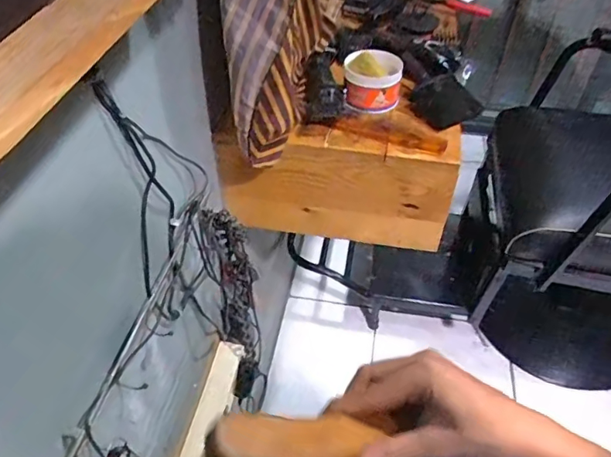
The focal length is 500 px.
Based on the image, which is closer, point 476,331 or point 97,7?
point 97,7

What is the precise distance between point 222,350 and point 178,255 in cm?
25.0

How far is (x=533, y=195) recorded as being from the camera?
1.383 meters

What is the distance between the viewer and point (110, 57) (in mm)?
428

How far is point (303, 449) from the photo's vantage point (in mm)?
307

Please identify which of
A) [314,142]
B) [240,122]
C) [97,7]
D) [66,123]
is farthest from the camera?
[314,142]

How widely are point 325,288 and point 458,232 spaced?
0.463m

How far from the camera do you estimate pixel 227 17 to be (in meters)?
0.540

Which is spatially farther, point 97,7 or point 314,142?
point 314,142

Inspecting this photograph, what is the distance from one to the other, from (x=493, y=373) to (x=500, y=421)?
50.62 inches

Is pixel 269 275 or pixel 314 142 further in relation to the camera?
pixel 269 275

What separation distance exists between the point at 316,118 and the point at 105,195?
0.333m

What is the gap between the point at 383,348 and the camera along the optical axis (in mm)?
1508

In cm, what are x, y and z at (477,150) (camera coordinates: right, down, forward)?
(69.6, -31.8, 202.3)

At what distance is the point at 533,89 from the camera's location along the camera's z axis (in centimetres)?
240.8

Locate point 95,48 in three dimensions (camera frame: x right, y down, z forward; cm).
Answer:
(-10.0, -8.6, 23.8)

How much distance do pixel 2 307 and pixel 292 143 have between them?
43.7 centimetres

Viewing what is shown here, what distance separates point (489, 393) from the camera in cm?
33.4

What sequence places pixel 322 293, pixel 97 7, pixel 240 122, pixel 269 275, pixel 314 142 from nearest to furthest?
pixel 97 7
pixel 240 122
pixel 314 142
pixel 269 275
pixel 322 293

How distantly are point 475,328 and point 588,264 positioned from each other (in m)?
0.424

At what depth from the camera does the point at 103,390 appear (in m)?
0.492

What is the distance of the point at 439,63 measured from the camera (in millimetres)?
763

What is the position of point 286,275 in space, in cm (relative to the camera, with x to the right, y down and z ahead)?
(-5.3, 13.1, 140.4)
